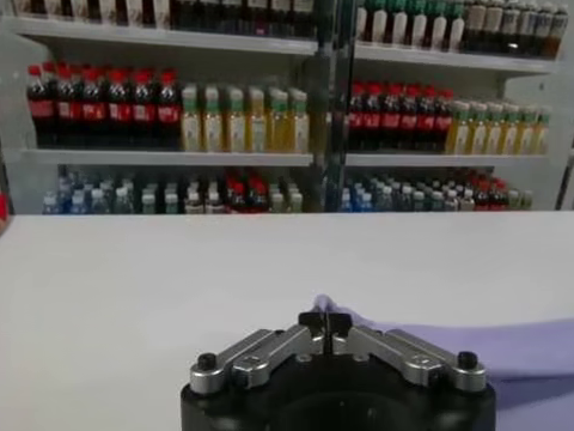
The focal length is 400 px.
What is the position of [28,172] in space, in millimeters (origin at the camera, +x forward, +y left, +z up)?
(1209, 780, 127)

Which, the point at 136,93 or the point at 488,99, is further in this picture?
the point at 488,99

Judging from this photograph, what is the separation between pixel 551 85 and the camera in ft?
5.026

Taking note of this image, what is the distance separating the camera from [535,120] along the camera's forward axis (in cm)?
150.6

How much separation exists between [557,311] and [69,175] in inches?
60.38

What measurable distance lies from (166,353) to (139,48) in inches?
54.71

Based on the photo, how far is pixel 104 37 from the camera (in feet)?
3.788

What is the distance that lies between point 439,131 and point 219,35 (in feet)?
2.760

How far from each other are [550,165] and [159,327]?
5.676ft

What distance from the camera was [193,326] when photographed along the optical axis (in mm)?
324

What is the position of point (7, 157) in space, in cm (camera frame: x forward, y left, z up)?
(112.4, 78.1, 16.2)

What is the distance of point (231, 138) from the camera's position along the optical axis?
4.269 ft

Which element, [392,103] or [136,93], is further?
[392,103]

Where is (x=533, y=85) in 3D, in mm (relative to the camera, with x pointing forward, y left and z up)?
(1625, -1042, 546)

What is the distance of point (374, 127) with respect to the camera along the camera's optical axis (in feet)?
4.572

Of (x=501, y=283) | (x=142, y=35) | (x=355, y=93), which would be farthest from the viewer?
(x=355, y=93)

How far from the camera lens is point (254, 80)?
1.552m

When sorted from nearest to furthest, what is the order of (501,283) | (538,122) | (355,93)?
(501,283) → (355,93) → (538,122)

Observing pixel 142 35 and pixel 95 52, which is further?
pixel 95 52

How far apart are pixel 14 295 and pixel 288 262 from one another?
0.848 feet

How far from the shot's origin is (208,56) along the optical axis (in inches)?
58.56

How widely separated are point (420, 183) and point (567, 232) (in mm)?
1089

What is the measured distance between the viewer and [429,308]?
36.4cm
